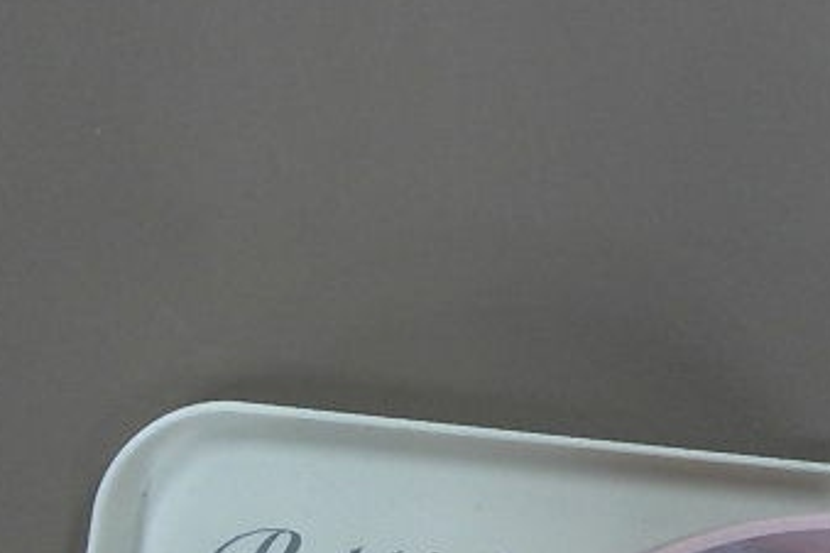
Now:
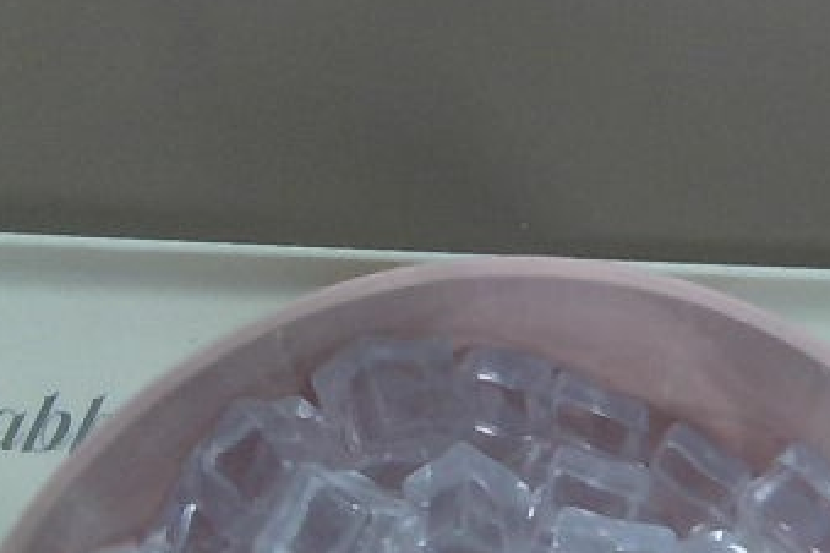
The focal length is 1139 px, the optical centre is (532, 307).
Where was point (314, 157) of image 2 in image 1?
[583, 358]
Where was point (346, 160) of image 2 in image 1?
[609, 361]
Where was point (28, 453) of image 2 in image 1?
out of view
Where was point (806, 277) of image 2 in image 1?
out of view
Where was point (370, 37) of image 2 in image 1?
[635, 259]
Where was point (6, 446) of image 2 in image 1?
out of view
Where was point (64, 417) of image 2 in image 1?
out of view
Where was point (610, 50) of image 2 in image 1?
out of view
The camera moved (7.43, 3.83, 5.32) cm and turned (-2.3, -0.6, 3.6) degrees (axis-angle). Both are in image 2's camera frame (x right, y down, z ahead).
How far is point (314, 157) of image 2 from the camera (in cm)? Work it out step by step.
Match in image 1: (583, 358)
Lens distortion: small
With the camera's turn undone = (583, 358) rotated by (2.3, 0.6, -3.6) degrees = (597, 309)
Parallax in x = 597 - 314 = 283 px
Pixels from centre = 597 - 532 = 65 px
Depth = (focal length * move right - pixels from centre * move ahead) / parallax = (1139 * 7.43 - 65 * 5.32) / 283 = (8462.77 - 345.8) / 283 = 8116.97 / 283 = 28.7 cm
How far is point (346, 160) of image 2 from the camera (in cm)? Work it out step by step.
Match in image 1: (609, 361)
Lens distortion: small
With the camera's turn undone = (609, 361) rotated by (2.3, 0.6, -3.6) degrees = (623, 310)
Parallax in x = 623 - 346 = 277 px
Pixels from centre = 623 - 532 = 91 px
Depth = (focal length * move right - pixels from centre * move ahead) / parallax = (1139 * 7.43 - 91 * 5.32) / 277 = (8462.77 - 484.12) / 277 = 7978.65 / 277 = 28.8 cm
